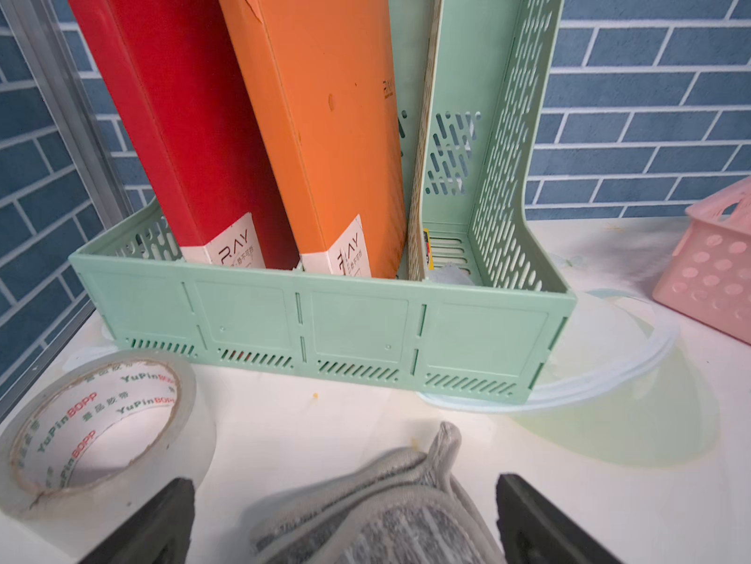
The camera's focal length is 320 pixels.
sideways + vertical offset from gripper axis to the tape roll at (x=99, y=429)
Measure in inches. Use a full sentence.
To center the tape roll at (x=99, y=429) on the tool axis, the gripper moves 6.3 inches to the left and 3.0 inches down.

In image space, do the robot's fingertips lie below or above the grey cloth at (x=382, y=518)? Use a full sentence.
In the photo, the robot's fingertips are above the grey cloth at (x=382, y=518).

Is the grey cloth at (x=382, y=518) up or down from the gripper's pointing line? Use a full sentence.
To aim directly at the grey cloth at (x=382, y=518), the end effector must shift, in its own frame, down.

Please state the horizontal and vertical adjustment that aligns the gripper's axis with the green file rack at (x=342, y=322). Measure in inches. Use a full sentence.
It's 0.1 inches to the left and 0.8 inches down in the gripper's frame.

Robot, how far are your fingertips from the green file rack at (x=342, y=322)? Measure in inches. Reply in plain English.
Distance from the fingertips to the green file rack at (x=342, y=322): 4.6 inches.

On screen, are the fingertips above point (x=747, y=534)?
Yes.

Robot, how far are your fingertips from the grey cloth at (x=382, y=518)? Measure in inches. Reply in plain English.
Distance from the fingertips to the grey cloth at (x=382, y=518): 3.2 inches.

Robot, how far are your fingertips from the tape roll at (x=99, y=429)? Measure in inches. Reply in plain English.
Distance from the fingertips to the tape roll at (x=99, y=429): 7.6 inches.

